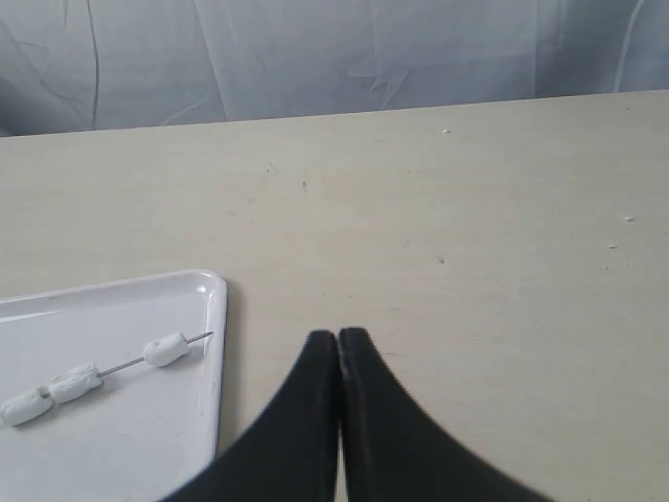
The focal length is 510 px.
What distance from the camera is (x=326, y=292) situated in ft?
1.318

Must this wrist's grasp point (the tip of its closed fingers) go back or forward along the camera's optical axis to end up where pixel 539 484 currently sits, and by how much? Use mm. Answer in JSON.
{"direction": "forward", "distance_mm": 147}

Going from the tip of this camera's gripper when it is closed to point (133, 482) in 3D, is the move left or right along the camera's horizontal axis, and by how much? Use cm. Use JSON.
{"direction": "left", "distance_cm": 11.2}

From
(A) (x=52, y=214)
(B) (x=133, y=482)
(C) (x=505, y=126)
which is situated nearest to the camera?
(B) (x=133, y=482)

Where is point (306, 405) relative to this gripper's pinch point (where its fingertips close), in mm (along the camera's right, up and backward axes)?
(-6, 5, 37)

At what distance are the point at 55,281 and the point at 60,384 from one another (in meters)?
0.137

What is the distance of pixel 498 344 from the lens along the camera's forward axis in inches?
13.54

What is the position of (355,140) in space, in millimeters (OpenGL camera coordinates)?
(28, 108, -625)

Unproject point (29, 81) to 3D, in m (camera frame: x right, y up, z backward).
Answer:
(-0.512, 0.251, -0.880)

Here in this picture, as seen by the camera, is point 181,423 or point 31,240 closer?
point 181,423

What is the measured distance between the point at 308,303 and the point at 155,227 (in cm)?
20.0

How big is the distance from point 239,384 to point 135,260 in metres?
0.186

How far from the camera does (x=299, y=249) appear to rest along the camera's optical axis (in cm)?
45.3

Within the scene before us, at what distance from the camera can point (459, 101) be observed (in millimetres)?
815

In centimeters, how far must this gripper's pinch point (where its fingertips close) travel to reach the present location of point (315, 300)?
27.6

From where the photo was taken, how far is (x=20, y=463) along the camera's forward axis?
30.4 centimetres

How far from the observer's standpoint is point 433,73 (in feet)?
2.599

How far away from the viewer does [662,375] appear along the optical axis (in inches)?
12.31

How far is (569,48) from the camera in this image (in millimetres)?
748

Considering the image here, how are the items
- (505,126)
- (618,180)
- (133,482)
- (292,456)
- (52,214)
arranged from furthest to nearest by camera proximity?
(505,126)
(52,214)
(618,180)
(133,482)
(292,456)

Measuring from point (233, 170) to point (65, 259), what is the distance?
0.199 m

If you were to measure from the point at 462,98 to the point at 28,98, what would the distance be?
735 millimetres

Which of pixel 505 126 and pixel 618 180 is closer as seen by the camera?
pixel 618 180

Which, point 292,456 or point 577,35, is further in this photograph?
point 577,35

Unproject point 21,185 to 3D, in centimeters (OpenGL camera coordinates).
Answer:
(-36.5, 5.1, -61.0)

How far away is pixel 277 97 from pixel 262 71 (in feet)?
0.155

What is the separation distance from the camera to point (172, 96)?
86.4 centimetres
